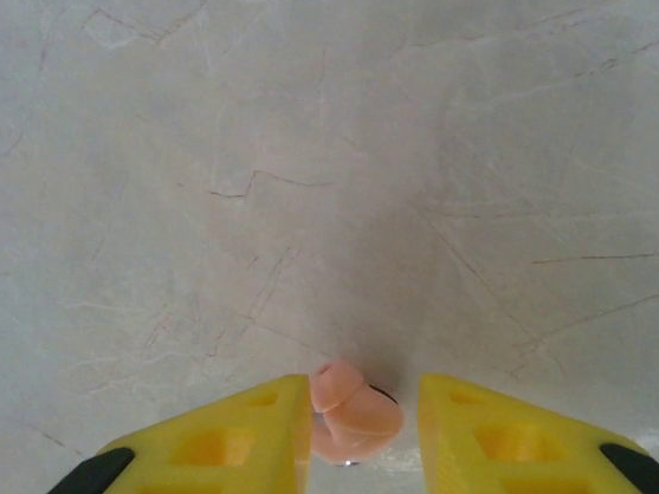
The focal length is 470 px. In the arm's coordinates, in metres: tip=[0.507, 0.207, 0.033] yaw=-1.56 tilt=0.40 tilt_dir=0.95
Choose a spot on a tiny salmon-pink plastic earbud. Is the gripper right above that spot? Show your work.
Tiny salmon-pink plastic earbud: at (359, 422)
Where the gripper would land: (383, 361)
Error right in the image ~ -0.002 m
Error up in the image ~ -0.009 m
Image right, in the arm's axes = (cos(yaw), sin(yaw)) = (cos(-1.56), sin(-1.56)) = (0.011, -1.000)
Image up, in the arm's axes = (-sin(yaw), cos(yaw)) = (1.000, 0.011)
Move = error right * image right + error up * image up = -0.002 * (0.011, -1.000) + (-0.009) * (1.000, 0.011) = (-0.009, 0.002) m
Goal = tip + move = (0.507, 0.207) + (-0.009, 0.002) = (0.498, 0.209) m
Distance to move = sqrt((-0.009)**2 + 0.002**2) = 0.009 m
Lined up (within 0.02 m)? 0.009 < 0.02, so yes
